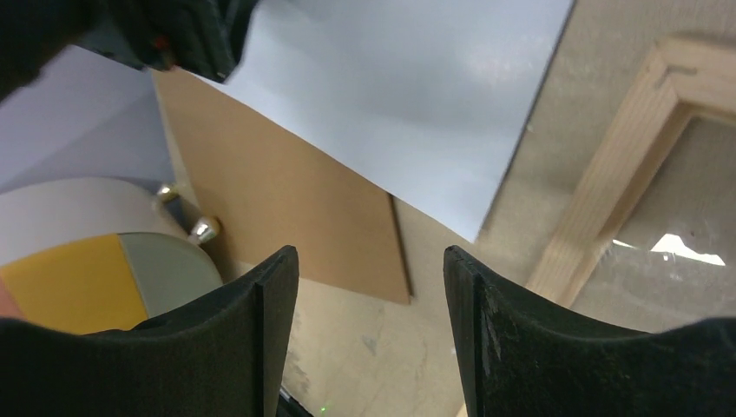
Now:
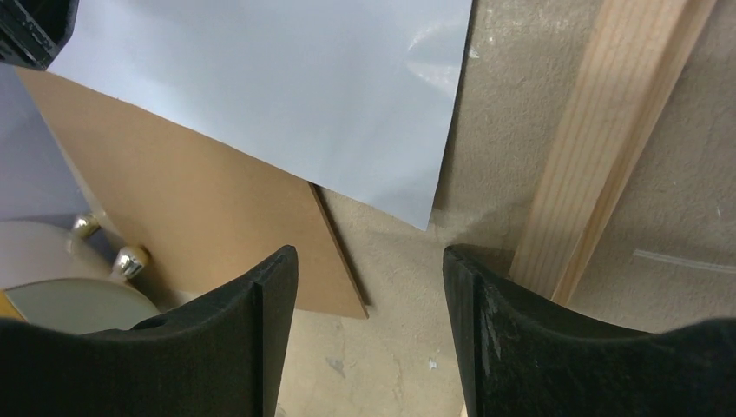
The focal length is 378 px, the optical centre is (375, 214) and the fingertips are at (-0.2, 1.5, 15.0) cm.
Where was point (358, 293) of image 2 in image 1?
[406, 283]
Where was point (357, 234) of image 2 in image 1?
[416, 237]
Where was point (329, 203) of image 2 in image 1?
[398, 210]
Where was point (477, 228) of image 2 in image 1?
[511, 247]
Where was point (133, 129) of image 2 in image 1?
[242, 124]
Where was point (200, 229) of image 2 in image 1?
[279, 213]
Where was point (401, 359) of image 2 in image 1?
[429, 344]
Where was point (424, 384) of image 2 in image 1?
[444, 367]
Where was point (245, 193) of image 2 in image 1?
[329, 191]
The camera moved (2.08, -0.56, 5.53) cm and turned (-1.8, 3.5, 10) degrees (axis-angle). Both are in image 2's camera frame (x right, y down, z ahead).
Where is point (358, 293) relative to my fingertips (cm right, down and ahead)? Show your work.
Match in image 1: (406, 283)
Lens distortion: small
Without the rotation = (406, 283) rotated by (1.8, -3.5, -10) degrees = (393, 266)
Disparity in x = 393 - 358 = 35 px
Pixels from centre = 393 - 375 = 18 px
Depth = (focal length * move right - pixels from centre * move ahead) / disparity = (378 * 2.08 - 18 * 5.53) / 35 = (786.24 - 99.54) / 35 = 686.7 / 35 = 19.6 cm
Right of the camera = (x - centre x) * depth / focal length = (358 - 375) * 19.6 / 378 = -0.9 cm
Down from the camera = (y - centre y) * depth / focal length = (293 - 214) * 19.6 / 378 = 4.1 cm
Offset = (right, down, depth) - fingertips = (-0.9, 4.1, 19.6) - (-0.2, 1.5, 15.0) = (-0.7, 2.6, 4.6) cm
Between the fingers? no
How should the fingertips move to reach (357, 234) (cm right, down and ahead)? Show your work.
Match in image 1: (416, 237)
Lens distortion: small
Without the rotation = (416, 237) rotated by (1.8, -3.5, -10) degrees = (395, 220)
Disparity in x = 395 - 357 = 38 px
Pixels from centre = 395 - 375 = 20 px
Depth = (focal length * move right - pixels from centre * move ahead) / disparity = (378 * 2.08 - 20 * 5.53) / 38 = (786.24 - 110.6) / 38 = 675.64 / 38 = 17.8 cm
Right of the camera = (x - centre x) * depth / focal length = (357 - 375) * 17.8 / 378 = -0.8 cm
Down from the camera = (y - centre y) * depth / focal length = (234 - 214) * 17.8 / 378 = 0.9 cm
Offset = (right, down, depth) - fingertips = (-0.8, 0.9, 17.8) - (-0.2, 1.5, 15.0) = (-0.6, -0.6, 2.8) cm
Between the fingers? no
